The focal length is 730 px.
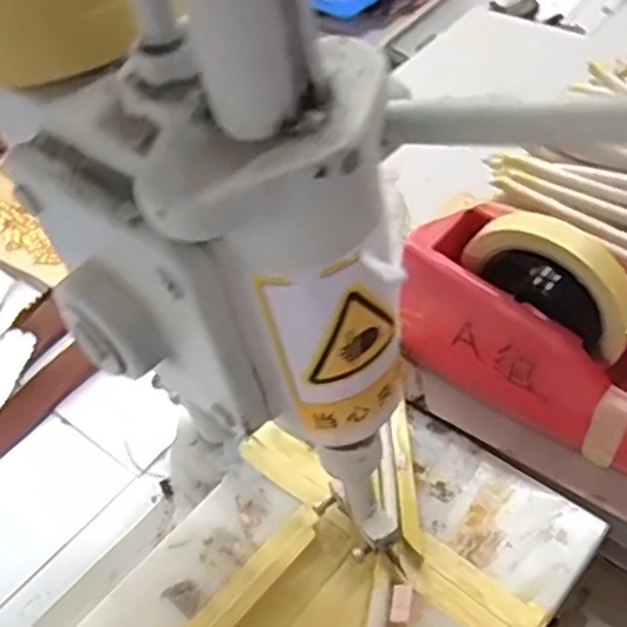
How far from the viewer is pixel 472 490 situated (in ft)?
1.355

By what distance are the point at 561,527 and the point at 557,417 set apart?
6.2 centimetres

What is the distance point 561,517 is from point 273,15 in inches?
12.41

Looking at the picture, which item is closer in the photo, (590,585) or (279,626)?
(279,626)

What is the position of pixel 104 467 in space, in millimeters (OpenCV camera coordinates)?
(-152, 113, 539)

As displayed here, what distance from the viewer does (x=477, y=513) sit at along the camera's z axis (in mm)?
403

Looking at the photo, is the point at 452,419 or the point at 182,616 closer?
the point at 182,616

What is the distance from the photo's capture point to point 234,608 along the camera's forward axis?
0.387 m

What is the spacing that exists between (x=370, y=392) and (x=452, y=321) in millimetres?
161

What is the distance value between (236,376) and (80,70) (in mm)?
113

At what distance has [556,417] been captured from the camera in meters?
0.409

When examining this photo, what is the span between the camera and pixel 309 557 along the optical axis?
399 mm

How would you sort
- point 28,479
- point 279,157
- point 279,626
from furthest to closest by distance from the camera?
point 28,479 → point 279,626 → point 279,157

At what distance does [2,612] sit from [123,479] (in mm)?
113

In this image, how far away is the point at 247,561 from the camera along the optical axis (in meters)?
0.408

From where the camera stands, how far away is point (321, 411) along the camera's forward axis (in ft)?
0.900

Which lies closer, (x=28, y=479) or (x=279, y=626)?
(x=279, y=626)

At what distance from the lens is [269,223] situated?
20.5cm

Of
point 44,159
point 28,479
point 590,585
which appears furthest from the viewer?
point 28,479

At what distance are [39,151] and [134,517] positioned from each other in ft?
1.073

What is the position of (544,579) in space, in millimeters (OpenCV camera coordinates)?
(123, 141, 371)

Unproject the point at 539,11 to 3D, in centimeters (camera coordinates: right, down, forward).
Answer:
(25.6, -34.0, 83.9)

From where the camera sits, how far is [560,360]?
15.10 inches
